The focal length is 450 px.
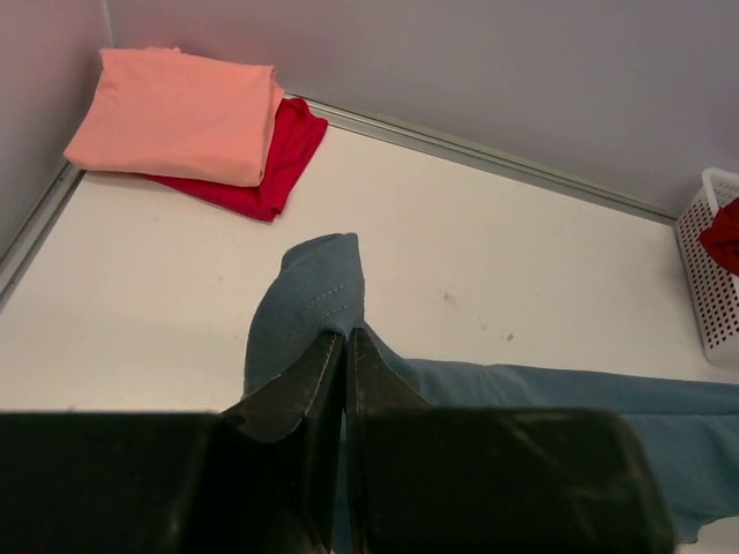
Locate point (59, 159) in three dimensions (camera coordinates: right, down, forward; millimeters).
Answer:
(-390, -159, 571)

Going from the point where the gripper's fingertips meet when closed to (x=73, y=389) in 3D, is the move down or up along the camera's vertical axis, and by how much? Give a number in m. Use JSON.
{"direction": "down", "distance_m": 0.085}

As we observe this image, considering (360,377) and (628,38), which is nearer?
(360,377)

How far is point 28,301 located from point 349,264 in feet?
1.49

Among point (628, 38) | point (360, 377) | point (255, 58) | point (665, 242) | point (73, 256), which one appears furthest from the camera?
point (665, 242)

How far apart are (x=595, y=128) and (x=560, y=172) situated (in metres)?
0.10

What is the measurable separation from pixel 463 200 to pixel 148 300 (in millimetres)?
461

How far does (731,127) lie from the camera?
0.67 meters

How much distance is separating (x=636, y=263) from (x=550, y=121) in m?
0.27

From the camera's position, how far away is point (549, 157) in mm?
761

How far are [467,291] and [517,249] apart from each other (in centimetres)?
12.5

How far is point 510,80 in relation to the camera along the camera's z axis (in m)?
0.65

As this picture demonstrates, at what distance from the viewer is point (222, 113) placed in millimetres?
572

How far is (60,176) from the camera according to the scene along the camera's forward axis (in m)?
0.55

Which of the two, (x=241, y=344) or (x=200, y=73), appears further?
(x=200, y=73)

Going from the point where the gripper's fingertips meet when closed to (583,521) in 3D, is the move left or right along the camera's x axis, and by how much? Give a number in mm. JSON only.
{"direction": "right", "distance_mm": 20}

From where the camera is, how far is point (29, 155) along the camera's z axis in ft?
1.69

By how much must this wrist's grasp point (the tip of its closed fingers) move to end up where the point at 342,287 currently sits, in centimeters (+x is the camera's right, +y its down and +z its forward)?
(-0.2, -1.6, 0.4)

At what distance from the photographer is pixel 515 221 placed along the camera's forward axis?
0.70 metres

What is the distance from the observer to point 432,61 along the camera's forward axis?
63.8cm

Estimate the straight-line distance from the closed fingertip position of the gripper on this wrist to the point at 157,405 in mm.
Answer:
368

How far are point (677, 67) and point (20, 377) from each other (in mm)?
860

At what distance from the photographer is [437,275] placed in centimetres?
60.8

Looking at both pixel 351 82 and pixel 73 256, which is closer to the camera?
pixel 73 256

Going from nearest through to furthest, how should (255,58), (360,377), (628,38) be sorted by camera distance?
(360,377)
(628,38)
(255,58)

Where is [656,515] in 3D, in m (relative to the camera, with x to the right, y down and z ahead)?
(0.021, 0.016, 0.031)

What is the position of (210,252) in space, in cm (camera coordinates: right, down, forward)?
(-18.4, -3.8, 53.9)
